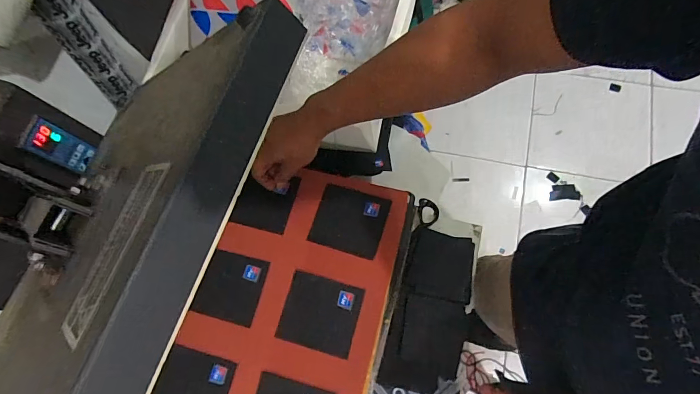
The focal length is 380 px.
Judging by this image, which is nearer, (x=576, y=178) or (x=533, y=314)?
(x=533, y=314)

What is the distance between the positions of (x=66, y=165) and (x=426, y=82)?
18.99 inches

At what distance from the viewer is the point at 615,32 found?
0.841 ft

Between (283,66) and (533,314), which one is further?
(533,314)

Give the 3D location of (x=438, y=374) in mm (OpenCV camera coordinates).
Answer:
(138, 277, 591)

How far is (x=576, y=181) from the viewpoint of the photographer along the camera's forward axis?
126.2 cm

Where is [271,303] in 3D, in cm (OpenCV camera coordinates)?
(-10.6, 14.3, 51.1)

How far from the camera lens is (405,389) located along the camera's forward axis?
0.586m

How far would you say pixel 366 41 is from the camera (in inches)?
26.90

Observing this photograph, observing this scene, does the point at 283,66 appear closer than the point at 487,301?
Yes

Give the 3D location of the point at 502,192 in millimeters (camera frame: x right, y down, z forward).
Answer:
(515, -14, 1278)

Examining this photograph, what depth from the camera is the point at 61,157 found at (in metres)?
0.500

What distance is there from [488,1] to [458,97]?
9.4 centimetres

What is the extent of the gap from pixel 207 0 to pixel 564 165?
1191 mm

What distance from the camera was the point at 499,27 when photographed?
1.070 ft

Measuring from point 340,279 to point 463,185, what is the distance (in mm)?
881

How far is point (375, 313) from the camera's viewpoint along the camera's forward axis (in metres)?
0.496

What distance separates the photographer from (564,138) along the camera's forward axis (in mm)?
1289

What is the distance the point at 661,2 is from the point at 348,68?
1.785ft

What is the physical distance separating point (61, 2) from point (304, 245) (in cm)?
45.8

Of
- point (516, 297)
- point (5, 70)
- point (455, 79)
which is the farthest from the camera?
point (5, 70)

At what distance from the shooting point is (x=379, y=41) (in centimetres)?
66.8

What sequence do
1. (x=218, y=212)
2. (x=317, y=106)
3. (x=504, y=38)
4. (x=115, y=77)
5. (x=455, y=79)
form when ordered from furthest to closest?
(x=115, y=77), (x=317, y=106), (x=455, y=79), (x=504, y=38), (x=218, y=212)
